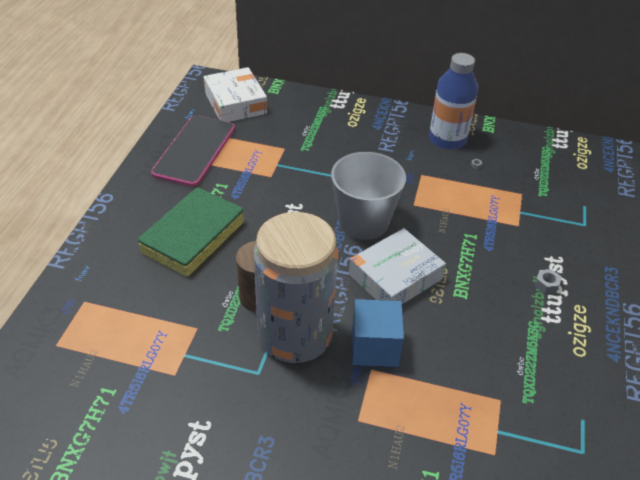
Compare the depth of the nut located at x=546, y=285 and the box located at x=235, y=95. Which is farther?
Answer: The box is deeper.
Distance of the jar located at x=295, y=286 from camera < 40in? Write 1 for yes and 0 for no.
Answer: 1
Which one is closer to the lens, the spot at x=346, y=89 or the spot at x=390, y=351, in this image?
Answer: The nearer one is the spot at x=390, y=351.
